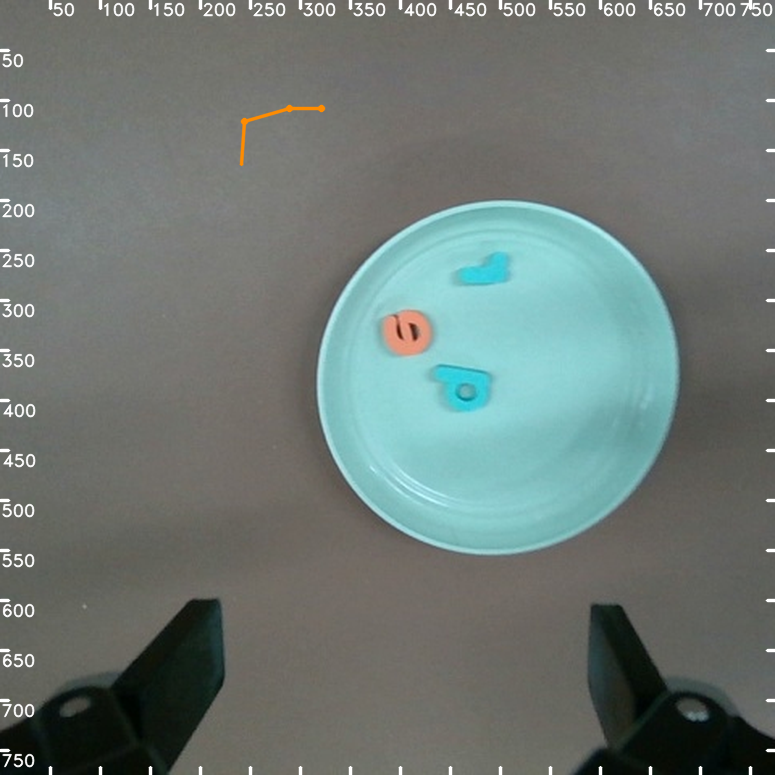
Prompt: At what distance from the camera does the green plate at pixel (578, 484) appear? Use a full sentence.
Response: Measured from the camera, the green plate at pixel (578, 484) is 375 mm away.

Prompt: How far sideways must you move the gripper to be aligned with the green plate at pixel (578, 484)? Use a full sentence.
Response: Lining my fingers up with the green plate at pixel (578, 484) takes a sideways move of 88 mm right.

